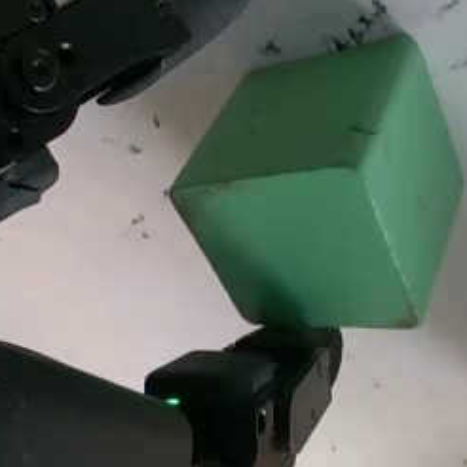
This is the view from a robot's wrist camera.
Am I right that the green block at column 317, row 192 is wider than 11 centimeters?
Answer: No.
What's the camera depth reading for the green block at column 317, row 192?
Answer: 15.3 centimeters.
